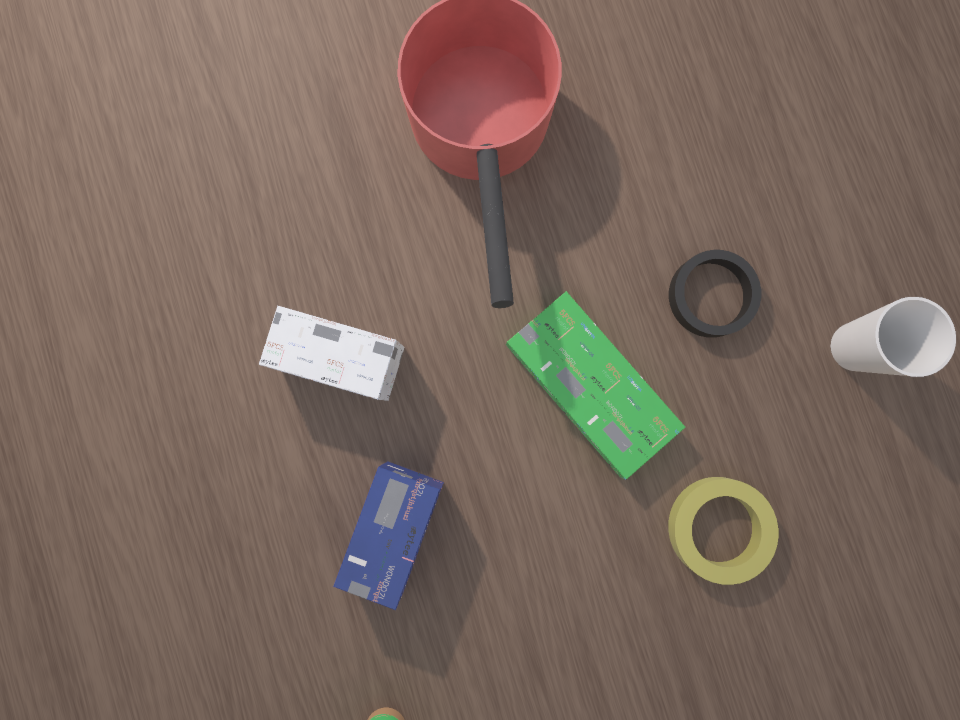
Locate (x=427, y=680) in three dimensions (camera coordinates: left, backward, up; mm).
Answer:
(58, -706, -353)

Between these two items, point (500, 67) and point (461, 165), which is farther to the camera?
point (500, 67)

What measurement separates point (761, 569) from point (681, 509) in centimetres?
10.6

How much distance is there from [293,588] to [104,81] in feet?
2.08

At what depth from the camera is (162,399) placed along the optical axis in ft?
2.40

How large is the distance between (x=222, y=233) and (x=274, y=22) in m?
0.26

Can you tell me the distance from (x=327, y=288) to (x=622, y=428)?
14.53 inches

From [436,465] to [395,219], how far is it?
0.946 ft

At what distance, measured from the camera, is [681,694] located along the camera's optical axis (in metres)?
0.70

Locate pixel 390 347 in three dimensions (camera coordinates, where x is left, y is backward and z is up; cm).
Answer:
(9.2, -66.1, 1.3)

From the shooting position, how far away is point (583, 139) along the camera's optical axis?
755mm

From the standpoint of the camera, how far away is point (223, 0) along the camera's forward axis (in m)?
0.77

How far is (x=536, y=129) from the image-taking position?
66.6 cm

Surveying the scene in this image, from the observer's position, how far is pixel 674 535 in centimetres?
69.7

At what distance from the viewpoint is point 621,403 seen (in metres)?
0.70

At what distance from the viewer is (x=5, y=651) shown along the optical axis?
0.71m

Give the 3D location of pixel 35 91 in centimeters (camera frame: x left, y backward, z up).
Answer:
(52.7, -76.0, 31.8)

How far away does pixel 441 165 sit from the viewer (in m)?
0.74

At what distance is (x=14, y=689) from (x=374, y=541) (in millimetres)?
447
